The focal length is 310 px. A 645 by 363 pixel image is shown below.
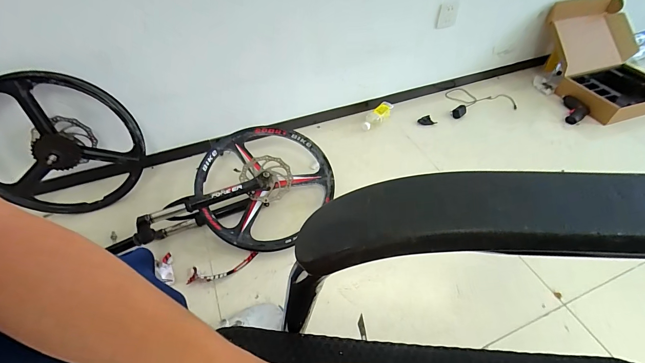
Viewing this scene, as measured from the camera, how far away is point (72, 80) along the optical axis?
799 millimetres

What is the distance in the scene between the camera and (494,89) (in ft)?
4.605

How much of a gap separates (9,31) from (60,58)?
10.4 centimetres

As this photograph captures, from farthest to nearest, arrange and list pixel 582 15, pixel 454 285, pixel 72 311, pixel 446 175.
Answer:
pixel 582 15 → pixel 454 285 → pixel 72 311 → pixel 446 175

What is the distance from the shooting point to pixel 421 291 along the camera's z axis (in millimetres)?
836

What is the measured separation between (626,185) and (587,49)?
5.699ft

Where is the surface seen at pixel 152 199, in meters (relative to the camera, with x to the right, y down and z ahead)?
(-0.583, 0.061, 1.062)

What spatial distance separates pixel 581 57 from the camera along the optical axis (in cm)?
141.5

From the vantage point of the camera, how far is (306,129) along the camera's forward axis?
1.245 m

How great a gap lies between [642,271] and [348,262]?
1.076m

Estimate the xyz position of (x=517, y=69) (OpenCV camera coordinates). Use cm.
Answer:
(91.4, -52.4, 145.9)

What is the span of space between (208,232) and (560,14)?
1.654m

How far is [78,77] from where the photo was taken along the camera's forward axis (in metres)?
0.830

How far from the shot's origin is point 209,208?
2.917 feet

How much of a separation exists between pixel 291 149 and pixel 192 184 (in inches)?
14.78

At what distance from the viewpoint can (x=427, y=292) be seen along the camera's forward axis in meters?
0.834

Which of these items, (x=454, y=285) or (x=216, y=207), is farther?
(x=216, y=207)

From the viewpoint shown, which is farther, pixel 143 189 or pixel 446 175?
pixel 143 189

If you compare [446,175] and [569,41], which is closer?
[446,175]

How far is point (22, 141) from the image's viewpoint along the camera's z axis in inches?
33.39

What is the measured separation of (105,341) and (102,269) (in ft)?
0.168

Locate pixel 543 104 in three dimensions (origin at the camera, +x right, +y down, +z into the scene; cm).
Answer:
(95.4, -33.0, 133.8)

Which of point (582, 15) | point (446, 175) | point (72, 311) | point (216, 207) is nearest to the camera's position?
point (446, 175)
